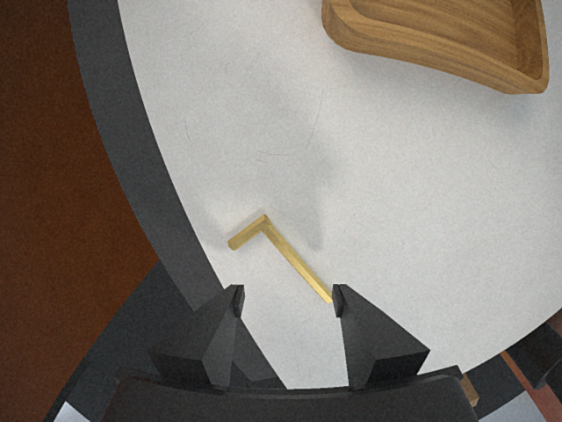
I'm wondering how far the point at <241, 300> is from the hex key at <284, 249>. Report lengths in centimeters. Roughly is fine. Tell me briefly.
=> I get 3 cm.
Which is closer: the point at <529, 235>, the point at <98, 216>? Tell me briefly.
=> I'd say the point at <529, 235>.
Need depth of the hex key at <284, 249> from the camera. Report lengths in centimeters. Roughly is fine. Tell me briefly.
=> Around 12 cm.
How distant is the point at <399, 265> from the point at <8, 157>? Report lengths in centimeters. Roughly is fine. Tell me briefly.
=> Roughly 53 cm.
